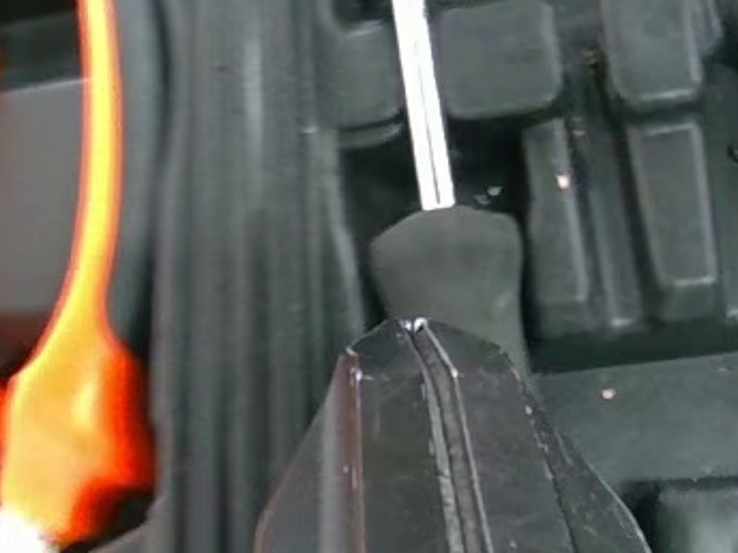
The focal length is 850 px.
The real-world distance between the point at (89, 382) and the point at (271, 99) is approximately 4.8 cm.
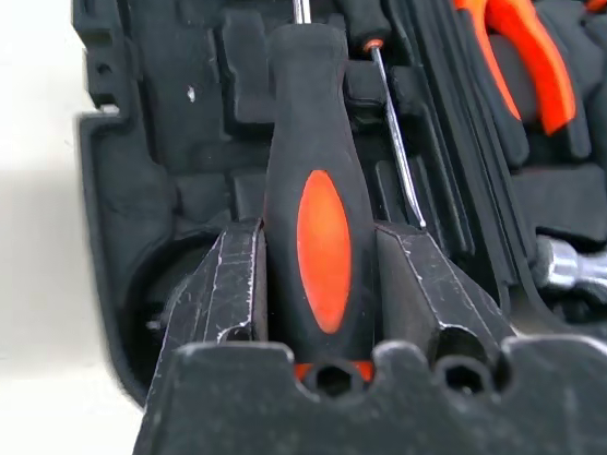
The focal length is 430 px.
The real-world distance between the point at (111, 284) and the point at (507, 107) is approximately 17.2 cm.
